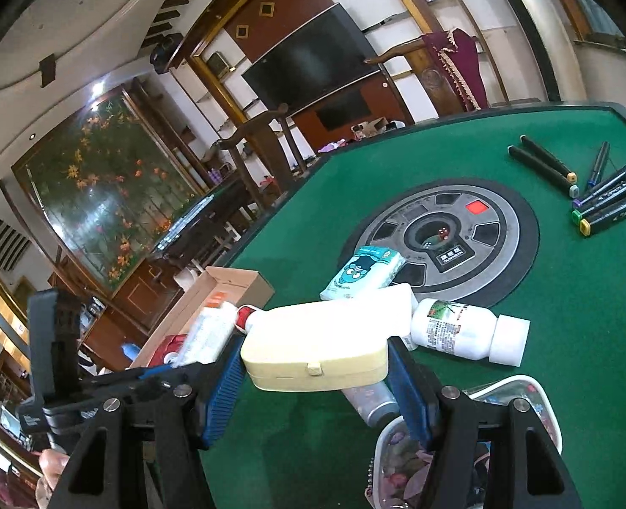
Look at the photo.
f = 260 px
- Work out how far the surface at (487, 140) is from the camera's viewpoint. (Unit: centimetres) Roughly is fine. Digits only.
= 34
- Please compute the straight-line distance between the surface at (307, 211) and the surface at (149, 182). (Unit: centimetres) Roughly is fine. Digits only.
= 309
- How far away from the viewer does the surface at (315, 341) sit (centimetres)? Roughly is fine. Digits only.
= 10
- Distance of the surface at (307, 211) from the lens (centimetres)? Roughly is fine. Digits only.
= 50
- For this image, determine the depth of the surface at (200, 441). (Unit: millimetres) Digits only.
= 56
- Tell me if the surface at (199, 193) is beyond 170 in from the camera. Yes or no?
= No
